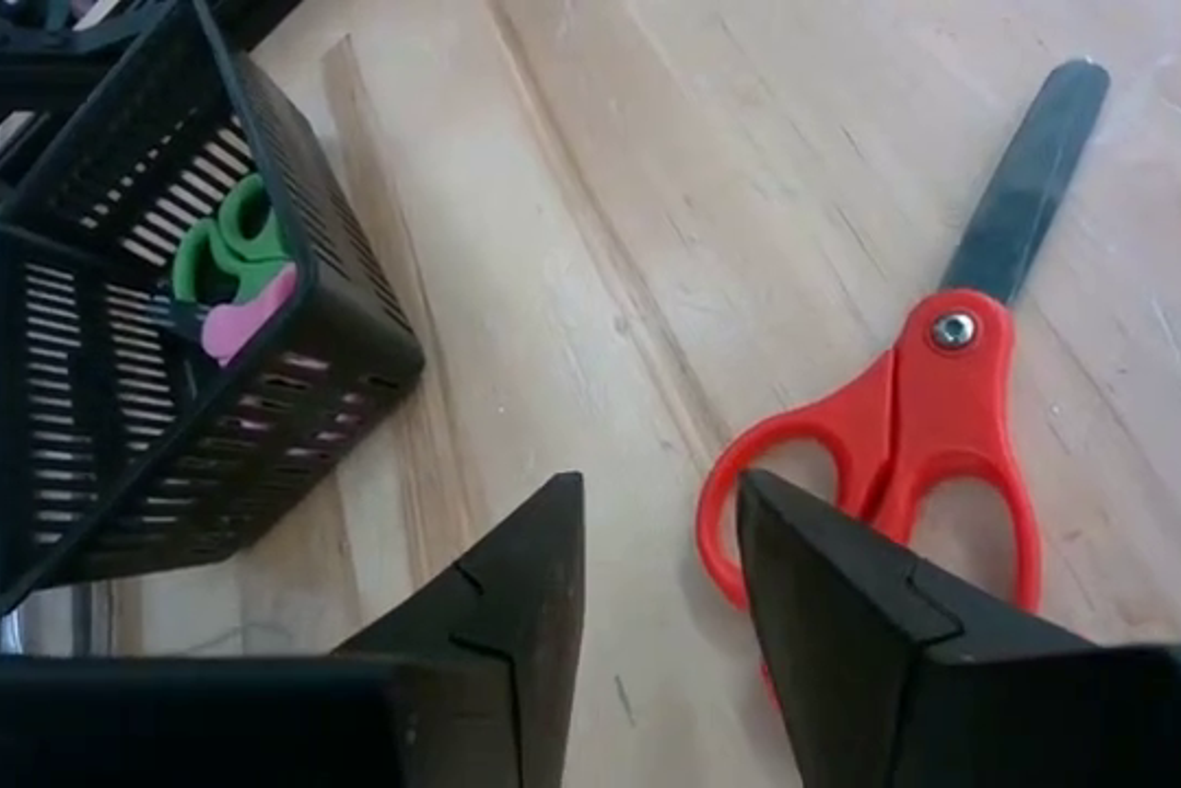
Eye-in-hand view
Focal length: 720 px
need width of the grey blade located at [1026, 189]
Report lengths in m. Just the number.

0.012

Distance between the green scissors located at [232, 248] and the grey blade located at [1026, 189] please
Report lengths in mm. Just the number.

219

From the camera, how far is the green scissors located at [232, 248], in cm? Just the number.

22.7

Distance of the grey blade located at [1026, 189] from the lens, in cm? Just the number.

12.3

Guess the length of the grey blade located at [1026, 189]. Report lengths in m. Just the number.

0.046

